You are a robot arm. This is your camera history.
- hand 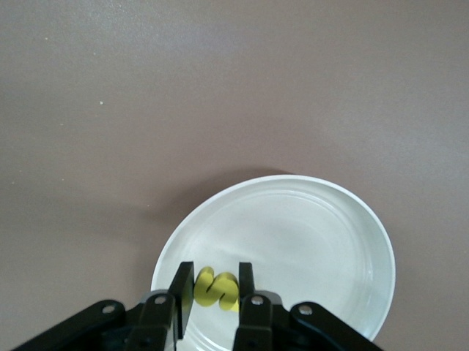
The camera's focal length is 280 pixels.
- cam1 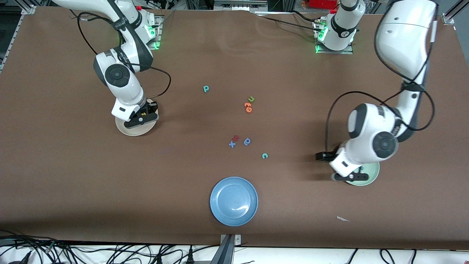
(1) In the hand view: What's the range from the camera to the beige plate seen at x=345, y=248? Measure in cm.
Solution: 24.3
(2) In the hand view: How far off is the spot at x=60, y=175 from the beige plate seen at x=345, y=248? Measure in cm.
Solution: 23.6
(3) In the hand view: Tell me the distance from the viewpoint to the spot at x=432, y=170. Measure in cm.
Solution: 24.4
